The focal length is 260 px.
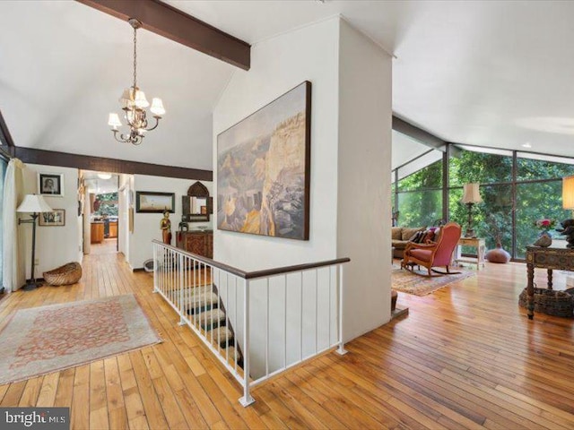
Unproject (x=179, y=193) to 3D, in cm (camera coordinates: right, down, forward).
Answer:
(-279, -57, 677)

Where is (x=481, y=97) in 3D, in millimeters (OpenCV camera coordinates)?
(2648, -1608, 3543)

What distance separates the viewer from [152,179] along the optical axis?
6.32m

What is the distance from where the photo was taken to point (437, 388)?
1808 millimetres

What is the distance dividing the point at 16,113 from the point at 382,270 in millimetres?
5894

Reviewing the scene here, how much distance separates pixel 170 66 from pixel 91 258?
251 inches

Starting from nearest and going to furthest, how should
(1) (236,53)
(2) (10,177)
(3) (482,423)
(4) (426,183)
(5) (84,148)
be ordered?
(3) (482,423)
(1) (236,53)
(2) (10,177)
(5) (84,148)
(4) (426,183)

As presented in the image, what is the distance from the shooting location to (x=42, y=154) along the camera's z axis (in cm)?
505

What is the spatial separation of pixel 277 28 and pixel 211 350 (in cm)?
342

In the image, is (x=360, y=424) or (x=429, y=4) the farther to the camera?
(x=429, y=4)

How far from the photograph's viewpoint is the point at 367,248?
8.71 feet

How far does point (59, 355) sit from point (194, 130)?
4449 mm

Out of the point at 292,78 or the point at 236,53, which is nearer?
the point at 292,78

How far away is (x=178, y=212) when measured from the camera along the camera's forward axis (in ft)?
22.0

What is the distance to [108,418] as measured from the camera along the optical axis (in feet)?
5.26

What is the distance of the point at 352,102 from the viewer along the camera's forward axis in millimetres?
2480

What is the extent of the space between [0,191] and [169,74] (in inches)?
136

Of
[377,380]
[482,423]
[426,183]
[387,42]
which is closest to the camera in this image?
[482,423]

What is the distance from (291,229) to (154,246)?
273 centimetres

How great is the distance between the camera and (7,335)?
9.22 feet

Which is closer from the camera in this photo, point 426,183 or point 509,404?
point 509,404

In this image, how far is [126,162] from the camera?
19.6 ft

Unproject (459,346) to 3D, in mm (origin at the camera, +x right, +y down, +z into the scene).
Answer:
(1580, 1202, 2377)
